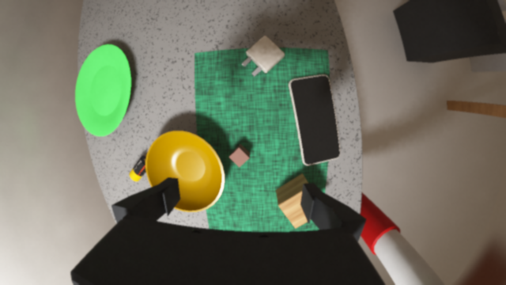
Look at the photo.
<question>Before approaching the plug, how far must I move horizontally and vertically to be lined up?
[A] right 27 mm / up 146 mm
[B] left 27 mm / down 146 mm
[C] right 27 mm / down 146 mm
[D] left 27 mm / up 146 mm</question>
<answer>A</answer>
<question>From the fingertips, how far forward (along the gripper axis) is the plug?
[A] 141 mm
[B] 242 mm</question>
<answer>A</answer>
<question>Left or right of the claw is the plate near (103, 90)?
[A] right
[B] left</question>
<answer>B</answer>
